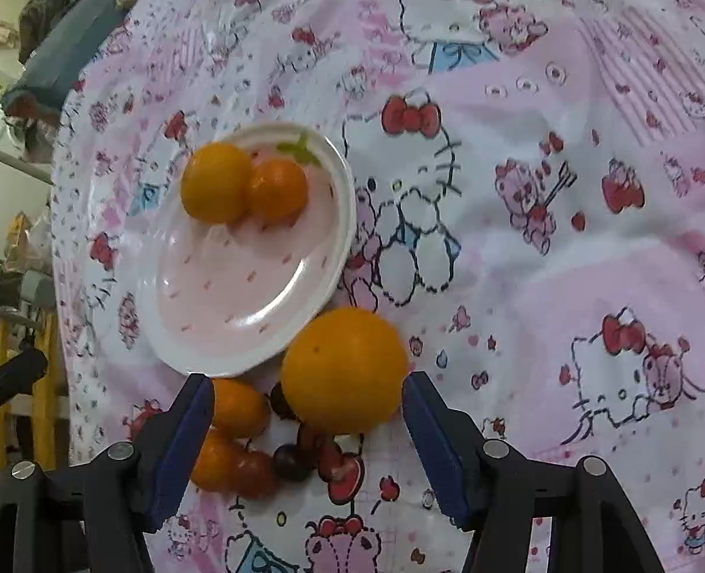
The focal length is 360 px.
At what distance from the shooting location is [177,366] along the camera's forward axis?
220 mm

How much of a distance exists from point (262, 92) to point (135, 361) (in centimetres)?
26.7

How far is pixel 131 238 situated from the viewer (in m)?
0.313

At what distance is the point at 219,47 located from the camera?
0.363m

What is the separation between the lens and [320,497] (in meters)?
0.179

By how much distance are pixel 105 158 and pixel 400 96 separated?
1.284 feet

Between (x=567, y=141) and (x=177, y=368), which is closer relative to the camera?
(x=567, y=141)

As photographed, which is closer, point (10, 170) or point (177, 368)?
point (177, 368)

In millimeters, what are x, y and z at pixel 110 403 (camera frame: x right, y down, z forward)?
(-220, 110, 266)

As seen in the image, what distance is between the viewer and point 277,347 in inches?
7.77

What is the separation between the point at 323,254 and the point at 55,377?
59.53 inches

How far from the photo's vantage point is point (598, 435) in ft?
0.410

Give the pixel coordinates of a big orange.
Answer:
(344, 369)

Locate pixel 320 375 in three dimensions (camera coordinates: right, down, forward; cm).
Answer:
(-1.4, 4.0, 15.9)

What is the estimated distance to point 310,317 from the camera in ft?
0.639

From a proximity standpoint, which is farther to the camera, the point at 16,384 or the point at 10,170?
the point at 10,170

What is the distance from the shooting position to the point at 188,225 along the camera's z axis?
0.948 feet

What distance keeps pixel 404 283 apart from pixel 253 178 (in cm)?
12.7
